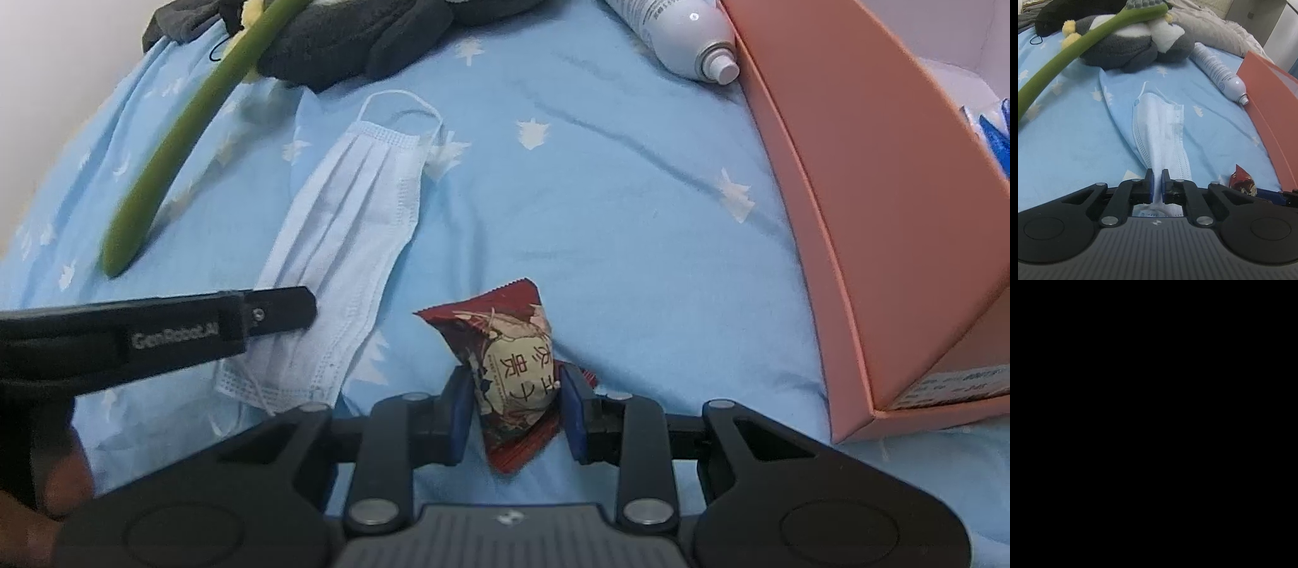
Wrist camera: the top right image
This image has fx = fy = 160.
Prompt: Compared with the grey penguin plush near (1132, 47), is the white spray bottle near (1219, 69) closer to the camera? Return a boolean.
Response: false

Prompt: Which one is deeper in the image, the open orange box near (1287, 121) or the long green brush near (1039, 86)?
Response: the open orange box

Prompt: What's the depth to the surface at (1127, 161)? Roughly is fine.
Response: 19 centimeters

Prompt: Of the two, the blue bedsheet near (1061, 151) and the surface at (1200, 98), which one is farther back?
Response: the surface at (1200, 98)

Prompt: Of the surface at (1109, 18) and the surface at (1214, 69), which lies nearer to the camera?
Response: the surface at (1109, 18)

Prompt: I want to know how far the surface at (1129, 33) is from the camera. Roughly is fine.
Response: 26 centimeters

Prompt: Say which is nearer to the lens: the surface at (1101, 59) or the surface at (1024, 117).
Response: the surface at (1024, 117)

Prompt: Estimate how far the white spray bottle near (1219, 69) lies from the open orange box near (1287, 121) in the physical scene. Roughly is fine.
Response: 21 centimeters

